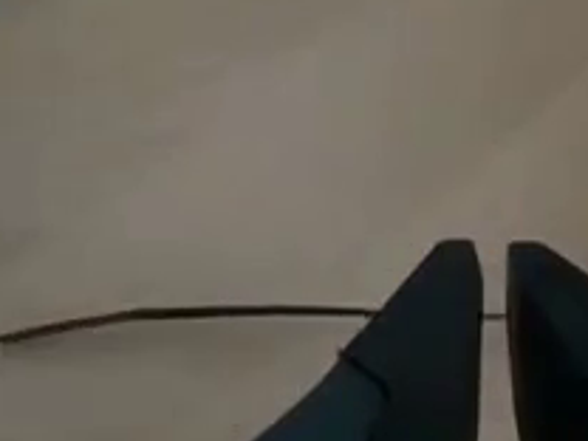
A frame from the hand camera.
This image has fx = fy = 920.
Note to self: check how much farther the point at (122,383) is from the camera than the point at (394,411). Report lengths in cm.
9.5 centimetres
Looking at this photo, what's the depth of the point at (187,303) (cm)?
16.9 centimetres
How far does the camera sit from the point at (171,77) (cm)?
18.9 centimetres
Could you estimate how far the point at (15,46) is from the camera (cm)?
18.8 centimetres
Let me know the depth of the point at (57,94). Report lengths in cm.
18.4 centimetres
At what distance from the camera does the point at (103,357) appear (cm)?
16.3 centimetres
